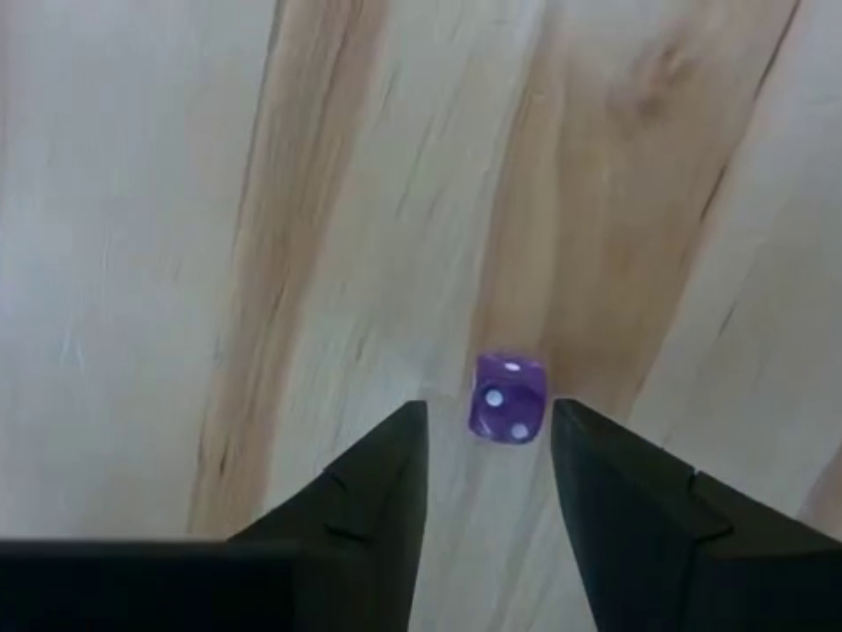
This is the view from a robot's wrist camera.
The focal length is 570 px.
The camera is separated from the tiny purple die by 11 centimetres.
